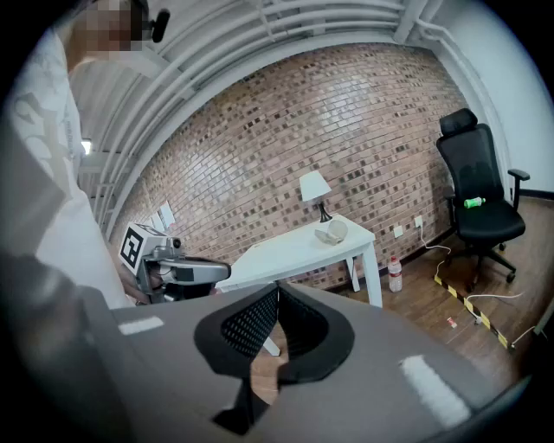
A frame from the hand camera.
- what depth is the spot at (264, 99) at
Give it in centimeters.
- About 95.2 cm
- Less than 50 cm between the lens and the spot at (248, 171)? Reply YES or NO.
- NO
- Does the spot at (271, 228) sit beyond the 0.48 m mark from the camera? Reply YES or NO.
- YES
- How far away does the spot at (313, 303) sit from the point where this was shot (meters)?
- About 0.073 m
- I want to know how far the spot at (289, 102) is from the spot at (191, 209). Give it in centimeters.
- About 146.8 cm
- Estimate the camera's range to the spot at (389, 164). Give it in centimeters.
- About 85.3 cm
